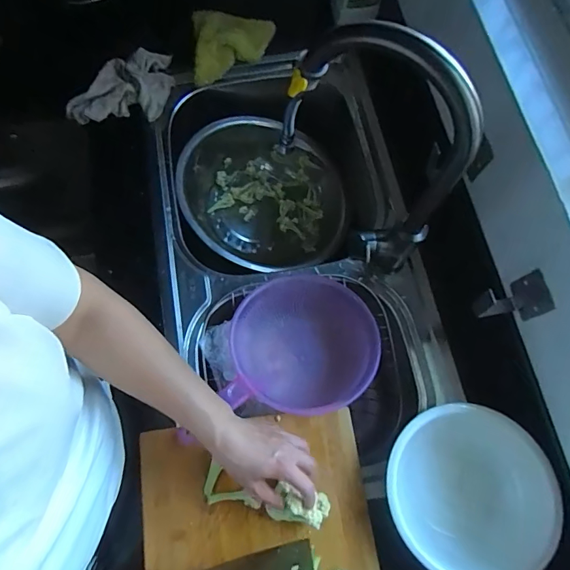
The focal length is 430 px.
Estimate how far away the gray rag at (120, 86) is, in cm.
76.8
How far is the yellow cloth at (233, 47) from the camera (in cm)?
79.6
